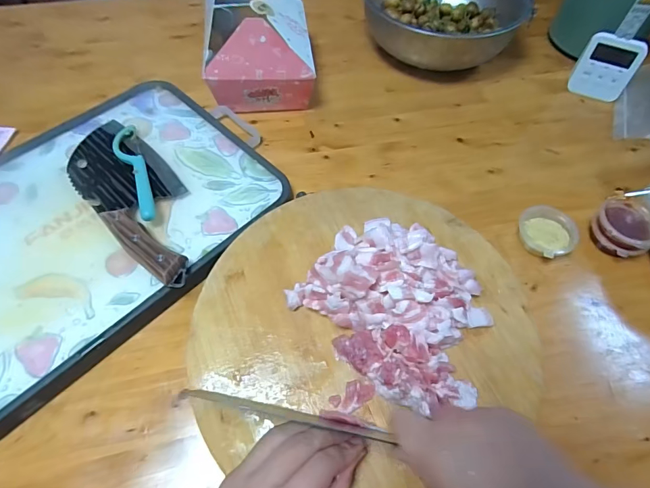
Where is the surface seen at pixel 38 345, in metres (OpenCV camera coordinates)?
(-0.258, 0.092, 0.367)

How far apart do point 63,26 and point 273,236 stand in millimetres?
553

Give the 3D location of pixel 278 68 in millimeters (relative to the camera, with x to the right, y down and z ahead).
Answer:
(-56, -218, 484)

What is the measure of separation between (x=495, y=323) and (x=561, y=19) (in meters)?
0.55

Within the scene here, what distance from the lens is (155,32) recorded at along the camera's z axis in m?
0.64

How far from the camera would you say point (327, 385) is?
34.1 centimetres

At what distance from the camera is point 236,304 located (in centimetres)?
37.7

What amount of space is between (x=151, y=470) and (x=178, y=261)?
18.0cm

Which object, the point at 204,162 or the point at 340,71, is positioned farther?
the point at 340,71

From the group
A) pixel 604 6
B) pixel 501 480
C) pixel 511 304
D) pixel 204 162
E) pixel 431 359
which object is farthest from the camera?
pixel 604 6

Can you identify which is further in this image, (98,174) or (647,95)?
(647,95)

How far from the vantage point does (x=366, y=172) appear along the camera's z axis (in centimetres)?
49.1

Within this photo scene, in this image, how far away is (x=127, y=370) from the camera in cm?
37.6

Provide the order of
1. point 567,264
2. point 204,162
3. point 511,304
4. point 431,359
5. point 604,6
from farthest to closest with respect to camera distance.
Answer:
point 604,6 → point 204,162 → point 567,264 → point 511,304 → point 431,359

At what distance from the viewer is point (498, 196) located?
469mm

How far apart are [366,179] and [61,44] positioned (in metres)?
0.53

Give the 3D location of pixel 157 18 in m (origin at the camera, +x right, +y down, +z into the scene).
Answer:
(-0.277, -0.376, 0.660)

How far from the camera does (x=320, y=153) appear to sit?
510 mm

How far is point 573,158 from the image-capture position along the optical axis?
48.9 centimetres

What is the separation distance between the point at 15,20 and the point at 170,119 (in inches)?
14.85

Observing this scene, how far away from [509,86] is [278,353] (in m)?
0.52

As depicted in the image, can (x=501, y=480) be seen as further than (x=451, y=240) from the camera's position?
No

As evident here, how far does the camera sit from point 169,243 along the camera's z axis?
1.376 ft
